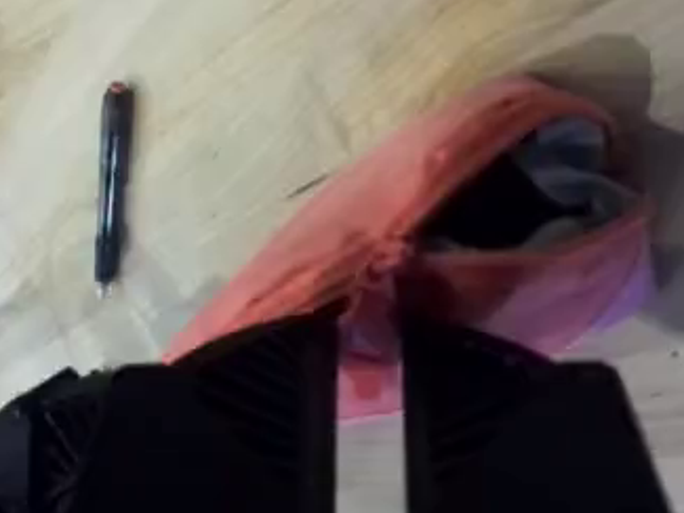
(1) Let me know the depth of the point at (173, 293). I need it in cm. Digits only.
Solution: 42
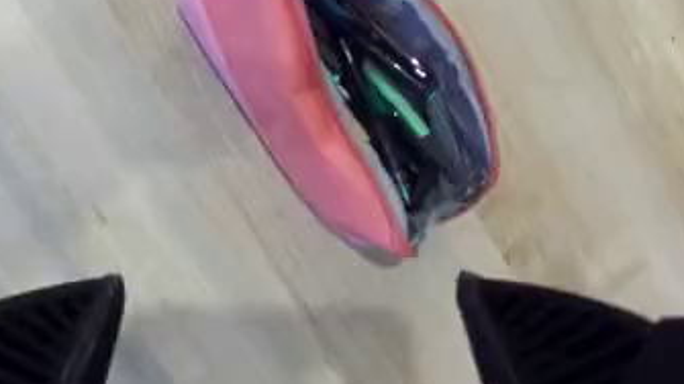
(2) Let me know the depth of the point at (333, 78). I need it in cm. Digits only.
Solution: 47
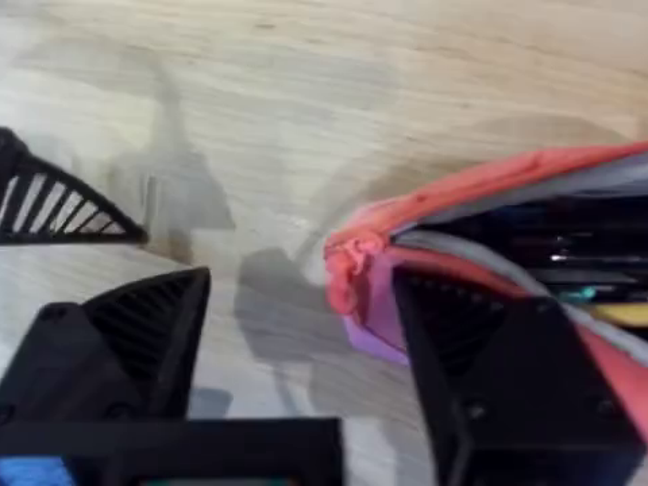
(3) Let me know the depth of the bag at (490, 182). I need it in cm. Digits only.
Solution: 20
